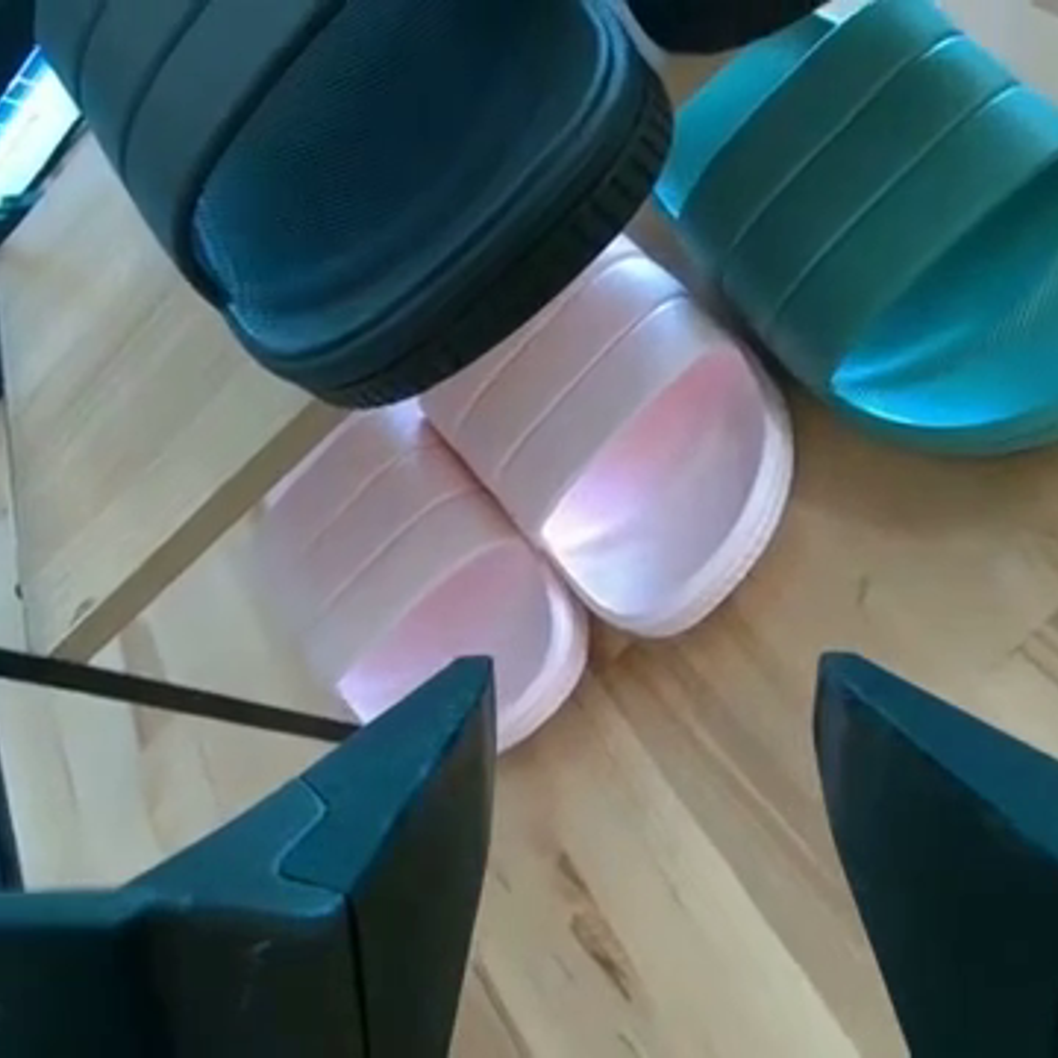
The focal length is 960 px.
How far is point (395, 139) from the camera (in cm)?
16.9
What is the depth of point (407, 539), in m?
0.326
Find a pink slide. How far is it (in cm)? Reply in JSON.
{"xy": [612, 421], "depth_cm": 30.0}
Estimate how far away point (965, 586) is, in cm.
27.7
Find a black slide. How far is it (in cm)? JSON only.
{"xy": [386, 157], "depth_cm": 17.0}
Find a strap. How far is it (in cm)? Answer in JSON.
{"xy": [1018, 133], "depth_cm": 25.4}
